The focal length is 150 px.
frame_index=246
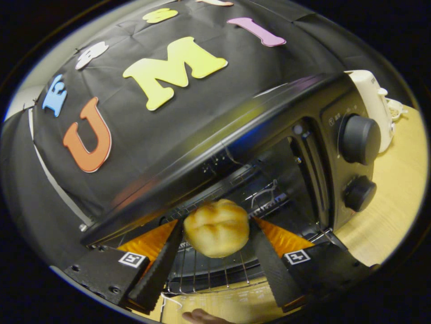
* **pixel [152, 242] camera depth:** 9.2 centimeters
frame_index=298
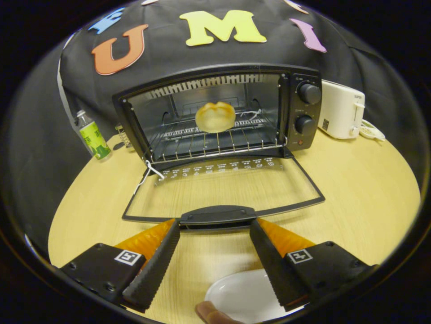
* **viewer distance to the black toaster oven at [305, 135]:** 21.6 centimeters
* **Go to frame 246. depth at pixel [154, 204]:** 7.1 centimeters
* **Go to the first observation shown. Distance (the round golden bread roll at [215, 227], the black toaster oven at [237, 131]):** 9.3 centimeters
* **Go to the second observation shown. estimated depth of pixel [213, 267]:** 13.5 centimeters
